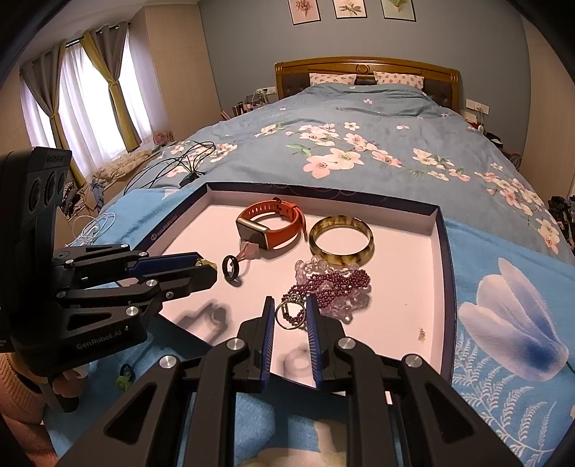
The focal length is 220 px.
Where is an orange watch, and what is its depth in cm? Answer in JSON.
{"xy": [250, 231], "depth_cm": 21.0}
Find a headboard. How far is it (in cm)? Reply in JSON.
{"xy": [292, 75], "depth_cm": 171.2}
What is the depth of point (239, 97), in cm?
221.1
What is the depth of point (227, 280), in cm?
19.7
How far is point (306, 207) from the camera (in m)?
0.247
